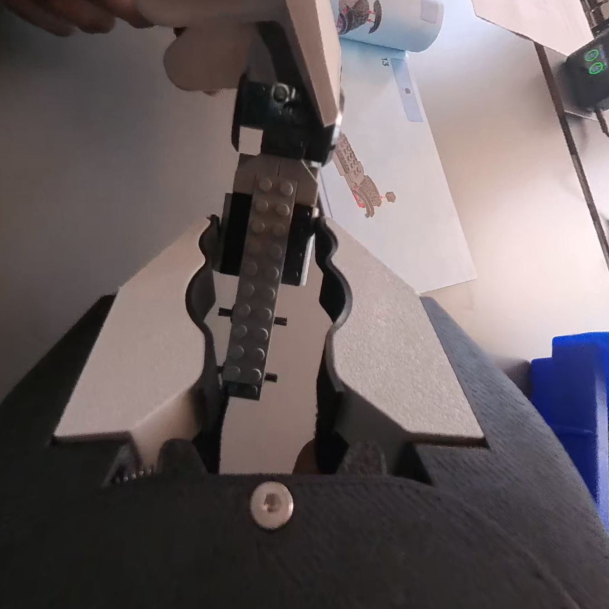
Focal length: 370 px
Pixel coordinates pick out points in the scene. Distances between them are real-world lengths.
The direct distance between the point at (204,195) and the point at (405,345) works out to 14.2 cm.
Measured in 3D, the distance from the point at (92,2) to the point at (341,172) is 15.8 cm.
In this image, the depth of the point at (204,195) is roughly 18.5 cm.
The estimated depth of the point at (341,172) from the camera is 23.4 cm.
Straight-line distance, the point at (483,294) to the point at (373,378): 24.6 cm.
